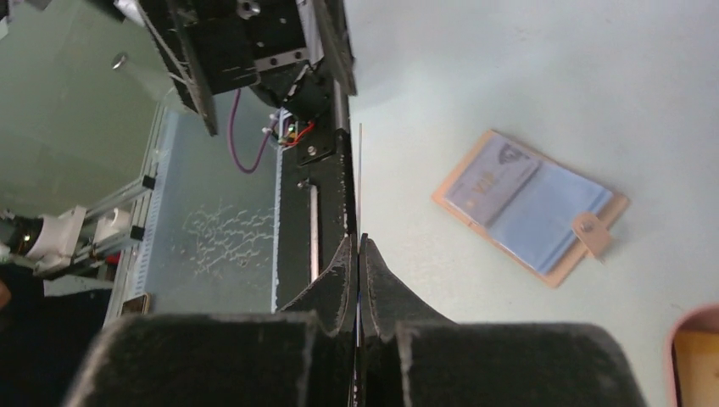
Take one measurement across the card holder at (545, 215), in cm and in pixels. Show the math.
Actual size ≈ 10.2 cm
Edges: (499, 248), (560, 165)
Size in pixels = sqrt((560 - 499)^2 + (248 - 165)^2) = 103 px
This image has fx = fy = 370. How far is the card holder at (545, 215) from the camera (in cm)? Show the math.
Distance = focal length * actual size / size in pixels = 370 * 10.2 / 103 = 36.6 cm
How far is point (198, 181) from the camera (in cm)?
71.8
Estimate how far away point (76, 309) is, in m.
0.917
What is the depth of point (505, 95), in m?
0.428
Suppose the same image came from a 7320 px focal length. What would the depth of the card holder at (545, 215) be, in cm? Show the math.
Distance = focal length * actual size / size in pixels = 7320 * 10.2 / 103 = 724.9 cm
